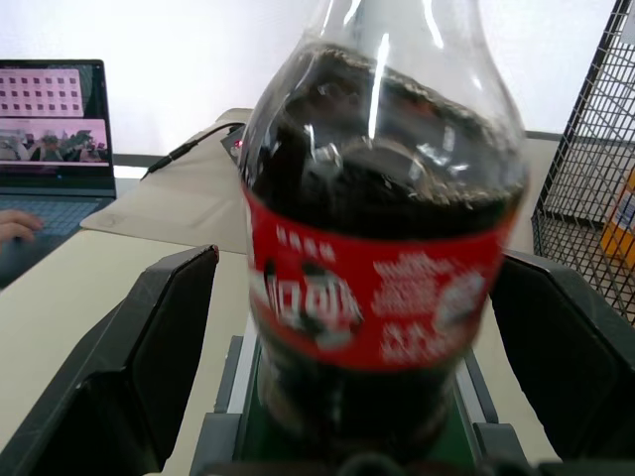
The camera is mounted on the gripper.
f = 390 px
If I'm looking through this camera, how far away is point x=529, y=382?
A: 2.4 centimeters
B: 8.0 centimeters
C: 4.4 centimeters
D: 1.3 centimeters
B

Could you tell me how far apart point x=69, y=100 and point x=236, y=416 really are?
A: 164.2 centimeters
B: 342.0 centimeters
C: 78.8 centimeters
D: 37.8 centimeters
C

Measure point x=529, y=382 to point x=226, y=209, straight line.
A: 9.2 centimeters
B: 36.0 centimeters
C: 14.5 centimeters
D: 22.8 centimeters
B

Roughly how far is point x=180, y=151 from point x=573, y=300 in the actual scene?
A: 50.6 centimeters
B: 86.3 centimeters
A

